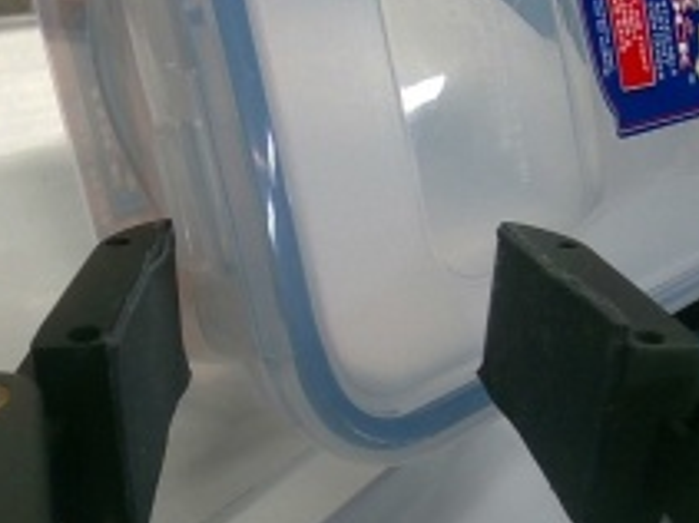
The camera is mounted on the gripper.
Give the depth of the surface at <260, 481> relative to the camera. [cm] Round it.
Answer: Depth: 35 cm.
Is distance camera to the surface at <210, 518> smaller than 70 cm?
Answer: yep
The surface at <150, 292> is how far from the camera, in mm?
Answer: About 95 mm.
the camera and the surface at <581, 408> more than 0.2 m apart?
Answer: nope
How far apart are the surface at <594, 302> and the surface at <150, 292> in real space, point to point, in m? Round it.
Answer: Around 0.06 m, point to point.
